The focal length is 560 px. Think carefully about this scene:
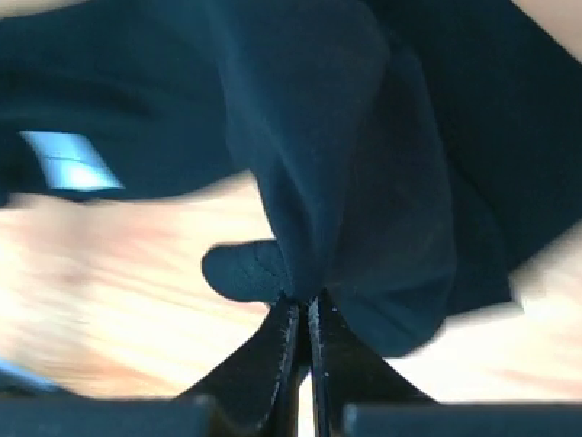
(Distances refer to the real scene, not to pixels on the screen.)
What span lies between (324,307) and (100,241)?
40.4 cm

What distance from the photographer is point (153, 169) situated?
1.386ft

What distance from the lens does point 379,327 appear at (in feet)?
1.013

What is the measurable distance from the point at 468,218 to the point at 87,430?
279mm

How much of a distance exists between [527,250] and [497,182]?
0.038m

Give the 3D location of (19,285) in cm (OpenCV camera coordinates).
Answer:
(-27.3, 6.7, 57.3)

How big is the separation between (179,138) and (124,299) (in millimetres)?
162

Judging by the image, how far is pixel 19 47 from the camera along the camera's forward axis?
41.2cm

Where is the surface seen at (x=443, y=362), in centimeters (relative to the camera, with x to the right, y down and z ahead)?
(8.9, 8.4, 32.5)

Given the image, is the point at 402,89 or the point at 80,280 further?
the point at 80,280

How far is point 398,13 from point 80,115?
0.809 feet

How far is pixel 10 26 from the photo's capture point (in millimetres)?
408

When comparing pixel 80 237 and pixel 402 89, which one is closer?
pixel 402 89

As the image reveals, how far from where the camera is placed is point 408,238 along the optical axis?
0.232 meters

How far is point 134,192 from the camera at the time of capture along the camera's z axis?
443mm

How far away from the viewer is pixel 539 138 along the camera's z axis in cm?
27.2

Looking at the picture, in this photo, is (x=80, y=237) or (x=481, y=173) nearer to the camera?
(x=481, y=173)

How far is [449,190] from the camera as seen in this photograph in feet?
0.922

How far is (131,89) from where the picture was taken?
16.03 inches

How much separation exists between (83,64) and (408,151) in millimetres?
263

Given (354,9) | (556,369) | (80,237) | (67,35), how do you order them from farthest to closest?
(80,237) > (67,35) > (556,369) > (354,9)

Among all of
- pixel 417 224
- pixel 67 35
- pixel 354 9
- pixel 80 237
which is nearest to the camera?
pixel 417 224

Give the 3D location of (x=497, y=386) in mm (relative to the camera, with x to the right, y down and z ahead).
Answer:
(115, 94, 309)
